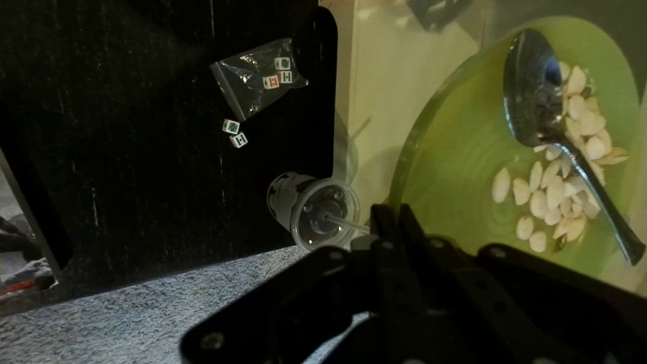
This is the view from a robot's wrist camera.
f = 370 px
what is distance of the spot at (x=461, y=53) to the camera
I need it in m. 0.579
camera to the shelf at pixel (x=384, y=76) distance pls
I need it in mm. 509
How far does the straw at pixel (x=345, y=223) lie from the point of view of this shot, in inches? 17.2
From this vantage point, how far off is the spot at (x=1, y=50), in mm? 359
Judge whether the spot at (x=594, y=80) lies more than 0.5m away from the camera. No.
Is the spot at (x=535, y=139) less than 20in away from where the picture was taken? Yes.
